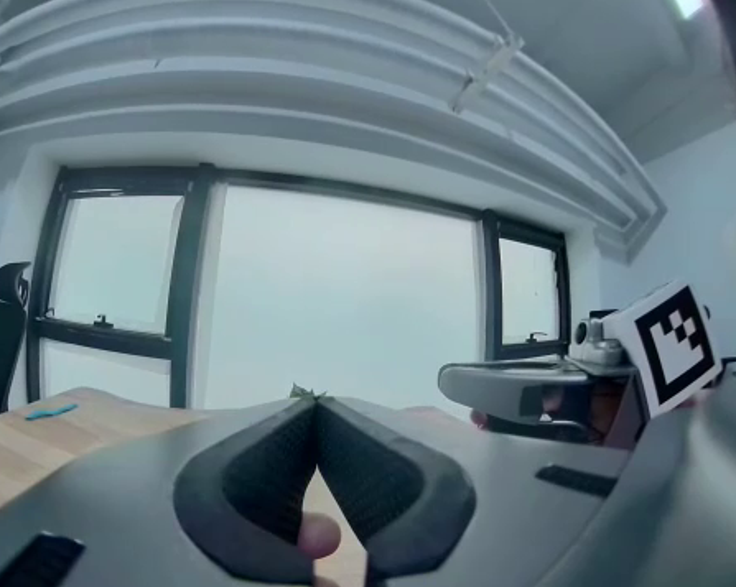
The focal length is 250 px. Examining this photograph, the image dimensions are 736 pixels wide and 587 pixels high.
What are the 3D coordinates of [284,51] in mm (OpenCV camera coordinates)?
(-245, -851, 612)

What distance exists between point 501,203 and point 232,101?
1.54 meters

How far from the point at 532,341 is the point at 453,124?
1.46 meters

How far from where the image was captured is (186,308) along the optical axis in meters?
0.88

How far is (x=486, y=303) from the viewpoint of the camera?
1.51 metres

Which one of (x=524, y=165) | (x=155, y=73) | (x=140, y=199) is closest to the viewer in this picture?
(x=155, y=73)

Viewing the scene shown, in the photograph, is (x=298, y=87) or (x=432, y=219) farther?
(x=432, y=219)

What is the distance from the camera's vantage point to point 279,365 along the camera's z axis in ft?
3.58

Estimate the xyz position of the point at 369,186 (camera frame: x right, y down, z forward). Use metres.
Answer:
(0.024, -0.577, 1.288)

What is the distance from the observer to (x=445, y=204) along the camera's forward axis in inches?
57.59

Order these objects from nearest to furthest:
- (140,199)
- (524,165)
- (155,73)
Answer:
(155,73) < (140,199) < (524,165)

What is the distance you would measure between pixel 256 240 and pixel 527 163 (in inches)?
64.63

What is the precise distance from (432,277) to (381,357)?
0.53 meters

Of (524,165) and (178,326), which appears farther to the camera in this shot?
(524,165)

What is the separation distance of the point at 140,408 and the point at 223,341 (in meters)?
0.49

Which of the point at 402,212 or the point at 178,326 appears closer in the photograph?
the point at 178,326

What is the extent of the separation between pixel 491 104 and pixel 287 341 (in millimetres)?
1416

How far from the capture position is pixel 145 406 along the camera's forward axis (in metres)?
0.56

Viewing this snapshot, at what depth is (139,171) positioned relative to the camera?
2.722 feet

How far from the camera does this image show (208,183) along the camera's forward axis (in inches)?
37.20

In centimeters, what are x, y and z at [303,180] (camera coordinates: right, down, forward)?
(-31.0, -58.4, 116.0)

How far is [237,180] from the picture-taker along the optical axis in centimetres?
104.2

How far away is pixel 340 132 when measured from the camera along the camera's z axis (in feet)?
3.10
